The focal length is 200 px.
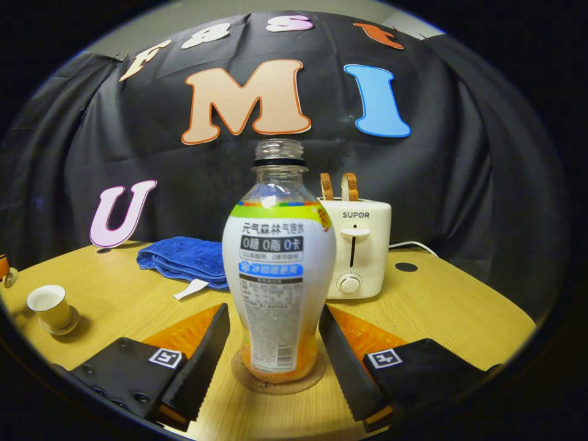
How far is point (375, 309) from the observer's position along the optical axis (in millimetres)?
254

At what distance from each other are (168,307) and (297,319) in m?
0.26

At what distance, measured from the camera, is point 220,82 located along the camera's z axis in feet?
1.49

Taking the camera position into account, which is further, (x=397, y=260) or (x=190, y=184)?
(x=190, y=184)

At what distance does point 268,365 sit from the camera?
103mm

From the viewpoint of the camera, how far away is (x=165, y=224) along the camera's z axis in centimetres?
59.3

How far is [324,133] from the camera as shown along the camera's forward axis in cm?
47.9

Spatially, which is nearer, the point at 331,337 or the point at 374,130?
the point at 331,337

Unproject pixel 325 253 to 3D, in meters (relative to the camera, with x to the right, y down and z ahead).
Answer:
(0.015, 0.018, 0.093)

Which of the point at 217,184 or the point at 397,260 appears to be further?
the point at 217,184

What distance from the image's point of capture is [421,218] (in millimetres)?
488

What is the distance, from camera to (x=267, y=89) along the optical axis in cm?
45.6

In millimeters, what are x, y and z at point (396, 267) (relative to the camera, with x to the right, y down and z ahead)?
(243, 123, 404)

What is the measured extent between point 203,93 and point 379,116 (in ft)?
1.81

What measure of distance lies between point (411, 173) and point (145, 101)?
3.238 ft

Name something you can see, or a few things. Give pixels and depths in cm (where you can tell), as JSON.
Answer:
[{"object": "water bottle", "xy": [278, 269]}, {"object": "wooden table", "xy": [131, 300], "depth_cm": 22.6}, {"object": "white toaster", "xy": [354, 251], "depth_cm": 26.0}, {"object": "round coaster", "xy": [280, 387]}, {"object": "folded blue towel", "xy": [183, 260], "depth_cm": 36.4}]

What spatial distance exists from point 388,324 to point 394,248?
380 mm

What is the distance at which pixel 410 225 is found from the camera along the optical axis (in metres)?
0.50
